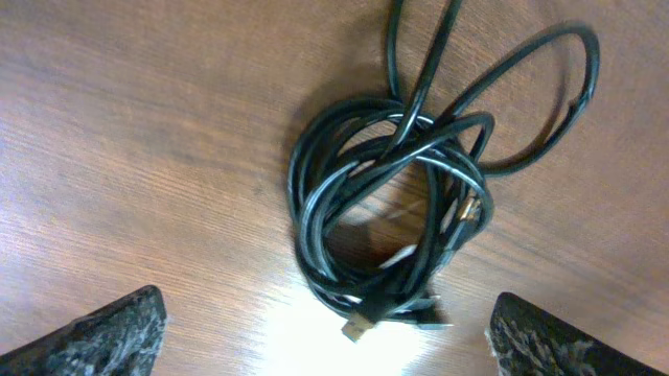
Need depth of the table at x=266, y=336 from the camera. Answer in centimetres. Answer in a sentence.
From the lens, the table at x=266, y=336 is about 21.1 cm away.
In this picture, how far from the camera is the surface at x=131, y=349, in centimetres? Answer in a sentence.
Seen from the camera, the surface at x=131, y=349 lies at a depth of 7.9 cm.
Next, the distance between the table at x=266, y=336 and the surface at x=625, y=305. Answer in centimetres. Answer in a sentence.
The table at x=266, y=336 and the surface at x=625, y=305 sit about 28.5 cm from each other.
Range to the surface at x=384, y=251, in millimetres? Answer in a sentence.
In this image, the depth of the surface at x=384, y=251 is roughly 210 mm.
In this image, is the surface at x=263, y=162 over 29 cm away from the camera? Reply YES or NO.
NO
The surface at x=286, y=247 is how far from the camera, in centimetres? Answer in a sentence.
The range from the camera to the surface at x=286, y=247 is 19.7 cm.
